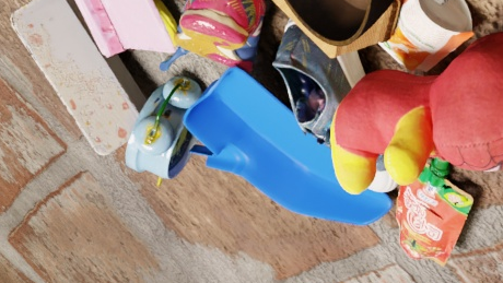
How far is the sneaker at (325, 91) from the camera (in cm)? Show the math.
Edge pixels: (288, 21), (393, 190)
Physical size across the line of sight: about 19.6 cm
Size in the image = sqrt((393 - 288)^2 + (190 - 21)^2) = 199 px
Focal length: about 1000 px
Depth = focal length * physical size / size in the image = 1000 * 19.6 / 199 = 98.5 cm
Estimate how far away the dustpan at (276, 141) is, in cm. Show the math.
Edge pixels: (212, 83), (371, 224)
Physical size across the line of sight: about 24.5 cm
Size in the image = sqrt((371 - 212)^2 + (224 - 83)^2) = 213 px
Depth = focal length * physical size / size in the image = 1000 * 24.5 / 213 = 115.0 cm
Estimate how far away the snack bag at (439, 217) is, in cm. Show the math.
Edge pixels: (449, 164), (408, 255)
Physical size across the line of sight: about 10.4 cm
Size in the image = sqrt((449 - 408)^2 + (255 - 164)^2) = 100 px
Depth = focal length * physical size / size in the image = 1000 * 10.4 / 100 = 104.0 cm
